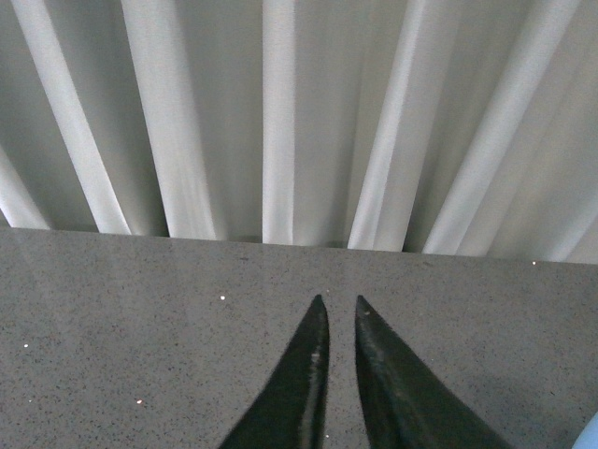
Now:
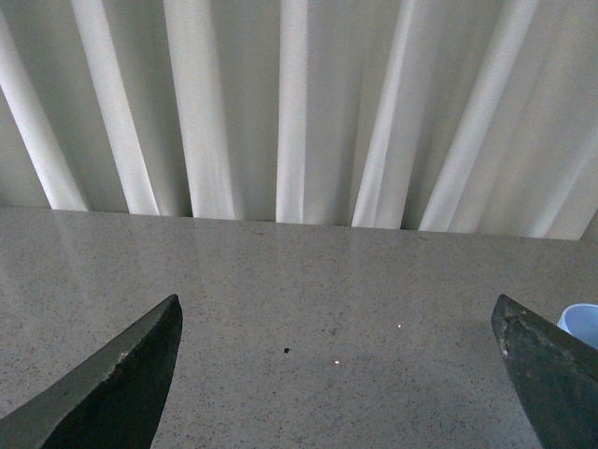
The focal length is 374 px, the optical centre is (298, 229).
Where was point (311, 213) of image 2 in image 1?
[302, 234]
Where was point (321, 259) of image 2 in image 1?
[312, 292]
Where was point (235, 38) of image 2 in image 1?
[209, 35]
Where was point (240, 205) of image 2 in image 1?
[222, 223]
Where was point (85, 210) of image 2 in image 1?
[47, 228]
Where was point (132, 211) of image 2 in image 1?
[100, 230]
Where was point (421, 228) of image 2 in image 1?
[426, 251]
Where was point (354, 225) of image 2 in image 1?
[351, 248]
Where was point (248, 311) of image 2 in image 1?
[224, 363]
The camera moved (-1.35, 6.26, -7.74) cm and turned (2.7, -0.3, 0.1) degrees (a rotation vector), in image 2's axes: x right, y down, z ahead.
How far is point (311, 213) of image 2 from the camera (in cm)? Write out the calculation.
Same point in image 1: (302, 234)
Lens distortion: small
With the camera's turn undone = (302, 234) rotated by (-2.7, 0.3, -0.1) degrees = (304, 252)
Disparity in y = 252 - 213 = 39 px
Pixels from centre = 252 - 229 = 23 px
Depth = (focal length · move down - pixels from centre · move ahead) / disparity = (374 · 6.26 - 23 · (-7.74)) / 39 = (2341.24 - (-178.02)) / 39 = 2519.26 / 39 = 64.6 cm
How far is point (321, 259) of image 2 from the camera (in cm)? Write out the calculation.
Same point in image 1: (312, 292)
Lens distortion: small
With the camera's turn undone = (312, 292) rotated by (-2.7, 0.3, -0.1) degrees = (314, 310)
Disparity in y = 310 - 259 = 51 px
Pixels from centre = 310 - 229 = 81 px
Depth = (focal length · move down - pixels from centre · move ahead) / disparity = (374 · 6.26 - 81 · (-7.74)) / 51 = (2341.24 - (-626.94)) / 51 = 2968.18 / 51 = 58.2 cm
